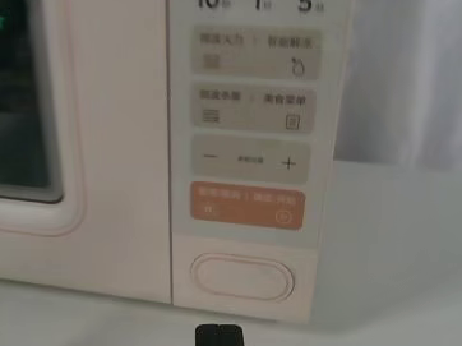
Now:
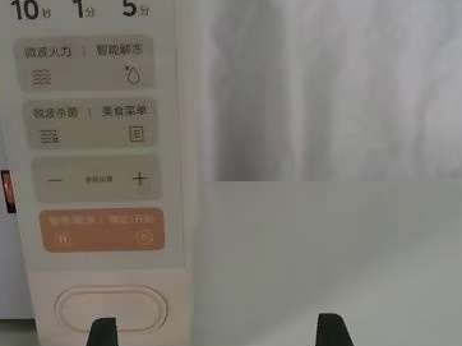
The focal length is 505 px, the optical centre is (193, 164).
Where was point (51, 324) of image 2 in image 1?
[185, 282]
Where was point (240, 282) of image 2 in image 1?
[355, 266]
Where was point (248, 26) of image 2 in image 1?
[383, 5]
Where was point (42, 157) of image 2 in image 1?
[202, 134]
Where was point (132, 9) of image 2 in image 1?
[307, 5]
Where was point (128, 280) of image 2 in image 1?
[262, 253]
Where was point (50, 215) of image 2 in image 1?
[200, 186]
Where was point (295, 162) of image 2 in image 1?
[413, 149]
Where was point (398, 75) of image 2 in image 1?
out of view
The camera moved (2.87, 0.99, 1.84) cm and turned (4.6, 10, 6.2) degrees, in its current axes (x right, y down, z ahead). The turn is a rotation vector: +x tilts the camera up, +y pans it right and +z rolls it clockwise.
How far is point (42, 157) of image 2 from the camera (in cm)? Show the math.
In image 1: (202, 134)
Lens distortion: small
Without the rotation = (202, 134) rotated by (-4.6, -10, -6.2) degrees = (112, 178)
Shift in x = 112 − 42 = 70 px
Pixels from centre = 112 − 193 = -81 px
Depth = (focal length × move right − pixels from centre × move ahead) / shift = (505 × 2.87 − (-81) × 1.84) / 70 = (1449.35 − (-149.04)) / 70 = 1598.39 / 70 = 22.8 cm
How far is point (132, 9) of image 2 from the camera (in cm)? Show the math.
In image 1: (307, 5)
Lens distortion: small
Without the rotation = (307, 5) rotated by (-4.6, -10, -6.2) degrees = (201, 45)
Shift in x = 201 − 132 = 69 px
Pixels from centre = 201 − 193 = 8 px
Depth = (focal length × move right − pixels from centre × move ahead) / shift = (505 × 2.87 − 8 × 1.84) / 69 = (1449.35 − 14.72) / 69 = 1434.63 / 69 = 20.8 cm
